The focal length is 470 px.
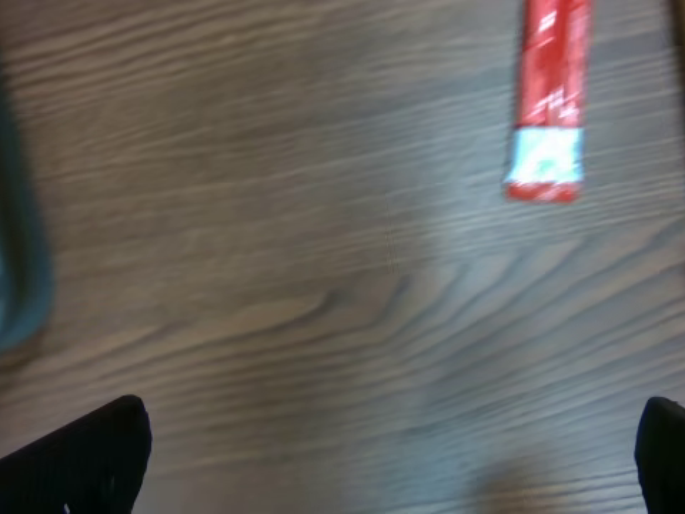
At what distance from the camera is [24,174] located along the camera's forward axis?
0.260m

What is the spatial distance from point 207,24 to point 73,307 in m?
0.167

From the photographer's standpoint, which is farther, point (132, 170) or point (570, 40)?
point (132, 170)

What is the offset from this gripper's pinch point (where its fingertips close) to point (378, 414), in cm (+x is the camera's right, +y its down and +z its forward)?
(1.1, 4.8, 14.6)

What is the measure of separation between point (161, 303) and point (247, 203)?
0.234ft

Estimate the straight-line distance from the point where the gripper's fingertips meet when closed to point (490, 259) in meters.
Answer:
0.150

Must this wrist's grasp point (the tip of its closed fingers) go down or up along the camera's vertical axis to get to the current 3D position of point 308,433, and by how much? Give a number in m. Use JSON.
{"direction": "down", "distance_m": 0.059}

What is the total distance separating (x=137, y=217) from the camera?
25.6cm

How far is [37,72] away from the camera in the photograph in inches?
10.27

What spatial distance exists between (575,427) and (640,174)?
13.0 cm

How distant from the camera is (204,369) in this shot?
0.255 metres

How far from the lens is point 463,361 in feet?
0.759

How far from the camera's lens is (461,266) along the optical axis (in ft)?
0.749

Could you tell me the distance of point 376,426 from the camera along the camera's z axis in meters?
0.241

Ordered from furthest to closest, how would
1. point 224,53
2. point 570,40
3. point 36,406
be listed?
point 36,406 > point 224,53 > point 570,40

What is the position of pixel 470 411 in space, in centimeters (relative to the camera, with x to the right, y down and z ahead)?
(6.6, 7.9, 23.2)

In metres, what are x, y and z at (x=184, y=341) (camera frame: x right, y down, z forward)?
(-0.083, 0.045, 0.256)

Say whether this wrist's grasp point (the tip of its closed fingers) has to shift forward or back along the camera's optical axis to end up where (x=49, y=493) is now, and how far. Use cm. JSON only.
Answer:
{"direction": "back", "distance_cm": 2.2}

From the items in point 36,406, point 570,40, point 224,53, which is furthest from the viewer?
point 36,406

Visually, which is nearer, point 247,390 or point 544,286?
point 544,286

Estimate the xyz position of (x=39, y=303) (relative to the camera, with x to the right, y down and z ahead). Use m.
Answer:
(-0.160, 0.025, 0.261)

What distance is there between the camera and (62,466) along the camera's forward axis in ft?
0.247

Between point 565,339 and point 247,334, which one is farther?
point 247,334

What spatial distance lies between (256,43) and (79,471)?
0.707ft

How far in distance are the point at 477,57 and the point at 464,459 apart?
20.3 centimetres

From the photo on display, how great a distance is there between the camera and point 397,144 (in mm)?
230

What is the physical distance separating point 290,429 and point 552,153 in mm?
193
